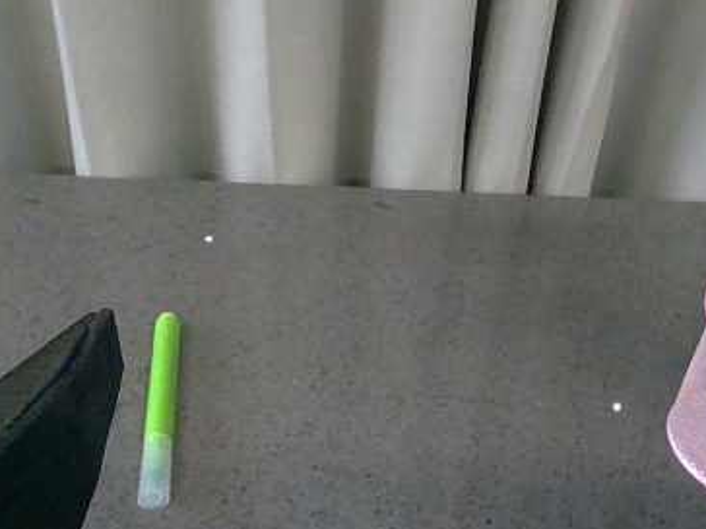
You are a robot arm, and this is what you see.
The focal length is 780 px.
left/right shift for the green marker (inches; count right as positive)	-4.7
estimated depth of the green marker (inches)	17.8
